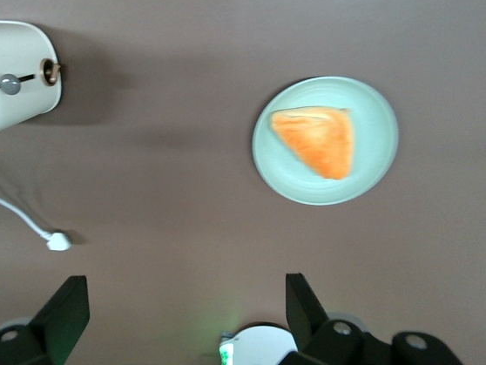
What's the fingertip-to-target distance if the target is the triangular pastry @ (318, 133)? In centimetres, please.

~35.9 centimetres

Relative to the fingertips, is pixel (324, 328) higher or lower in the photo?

lower

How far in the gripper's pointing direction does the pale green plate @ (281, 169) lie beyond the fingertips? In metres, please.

~0.373 metres

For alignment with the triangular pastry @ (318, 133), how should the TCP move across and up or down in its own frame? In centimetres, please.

right 15.7 centimetres, up 4.5 centimetres

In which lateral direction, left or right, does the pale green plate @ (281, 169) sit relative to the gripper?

right

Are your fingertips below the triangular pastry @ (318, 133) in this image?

yes

